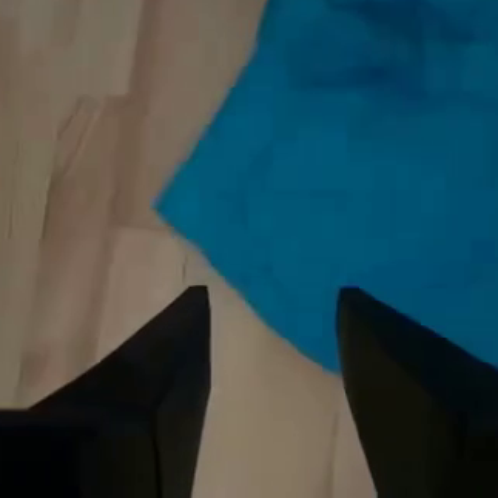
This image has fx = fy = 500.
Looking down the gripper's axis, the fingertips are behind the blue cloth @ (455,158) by 0.124 metres.
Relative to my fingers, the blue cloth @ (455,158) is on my right.
